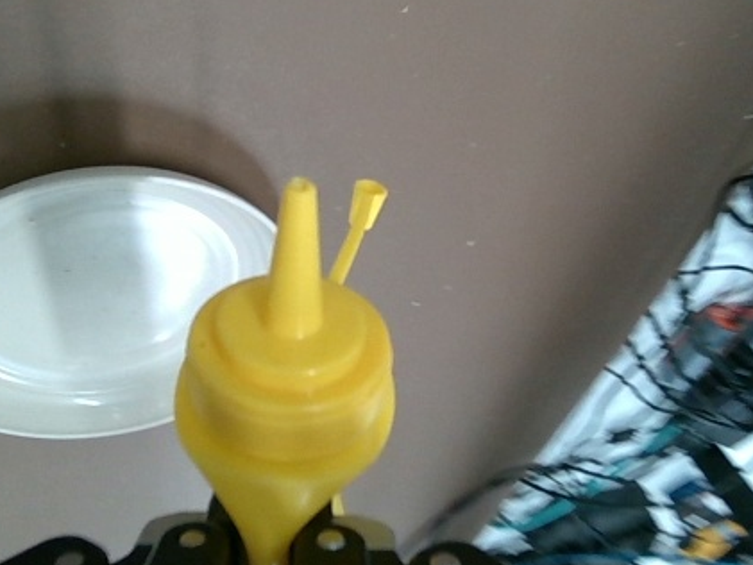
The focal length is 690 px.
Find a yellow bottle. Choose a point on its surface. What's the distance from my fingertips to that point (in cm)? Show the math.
Where the fingertips would meet: pixel (282, 489), depth ≈ 16.4 cm
Yellow bottle: pixel (285, 390), depth ≈ 12.2 cm
Forward = object depth − fingertip depth = 12.2 − 16.4 = -4.2 cm
Right of the fingertips ≈ 0.3 cm
Down from the fingertips ≈ -3.3 cm
Distance = √(forward² + right² + down²) = √((-4.2)² + 0.3² + (-3.3)²) = 5.3 cm
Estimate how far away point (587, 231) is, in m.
0.50
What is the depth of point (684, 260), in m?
0.58
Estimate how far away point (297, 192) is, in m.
0.12
